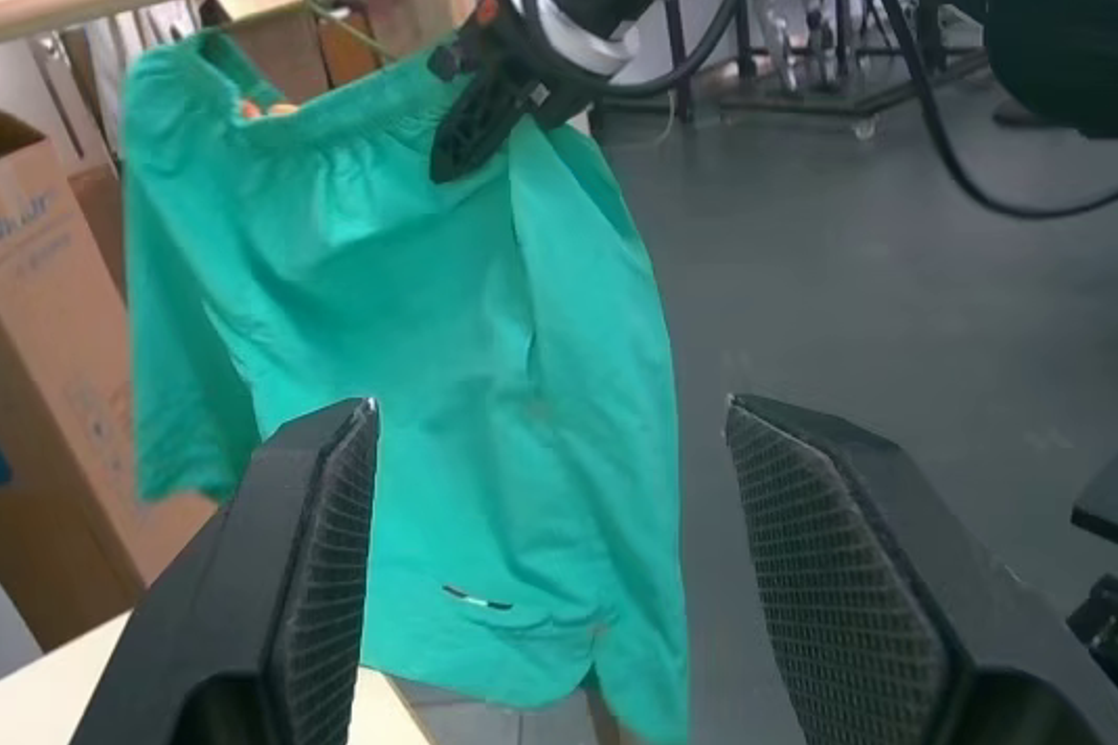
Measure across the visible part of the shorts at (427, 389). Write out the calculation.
Real size ~ 26.6 cm
Edge pixels: (135, 400), (675, 380)
Size in pixels = sqrt((675 - 135)**2 + (400 - 380)**2) = 540 px
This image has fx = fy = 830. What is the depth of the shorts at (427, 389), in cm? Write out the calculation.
Depth = focal length * real size / size in pixels = 830 * 26.6 / 540 = 40.9 cm
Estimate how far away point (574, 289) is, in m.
0.362
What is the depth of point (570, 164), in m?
0.366
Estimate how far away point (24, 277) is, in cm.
101.6
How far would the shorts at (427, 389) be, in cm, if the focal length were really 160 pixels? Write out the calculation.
Depth = focal length * real size / size in pixels = 160 * 26.6 / 540 = 7.9 cm
